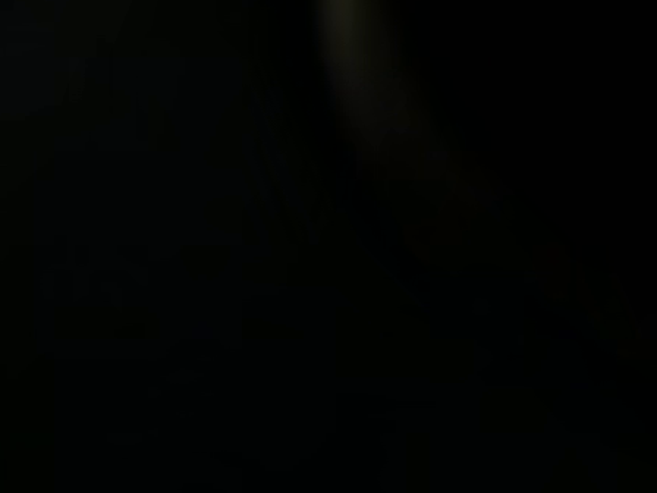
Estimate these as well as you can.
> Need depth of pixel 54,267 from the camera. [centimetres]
Its depth is about 14.1 cm.
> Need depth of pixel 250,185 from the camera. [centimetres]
Its depth is about 15.3 cm.
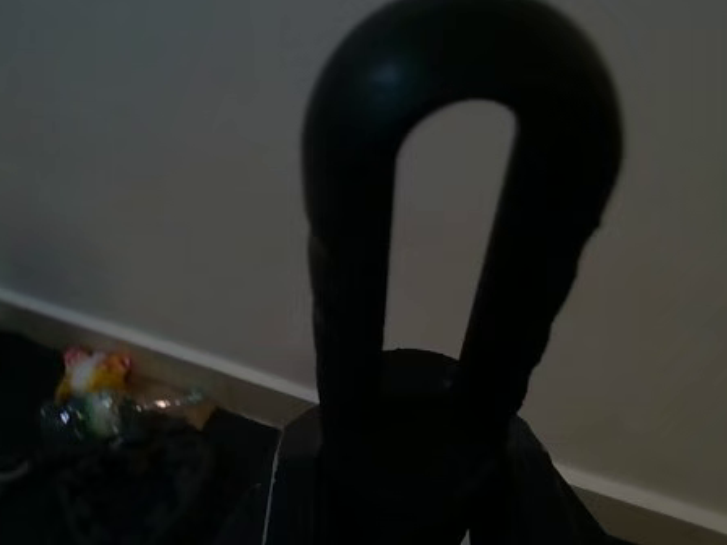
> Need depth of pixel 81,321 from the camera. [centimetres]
Its depth is about 87.0 cm.
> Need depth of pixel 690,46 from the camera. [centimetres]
Its depth is about 38.1 cm.
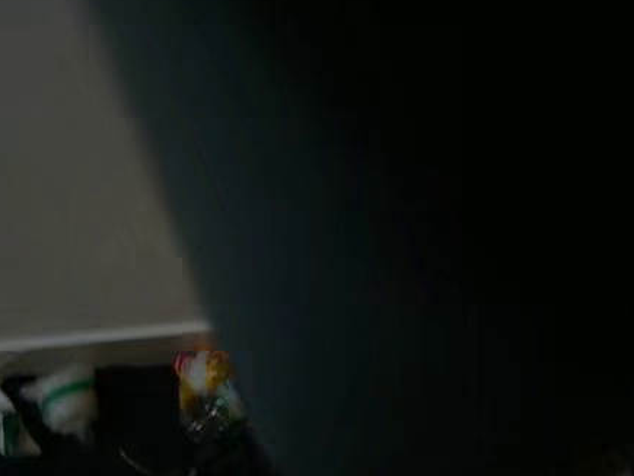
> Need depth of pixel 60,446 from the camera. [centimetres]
Its depth is about 87.2 cm.
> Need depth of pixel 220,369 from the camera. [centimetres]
Its depth is about 82.8 cm.
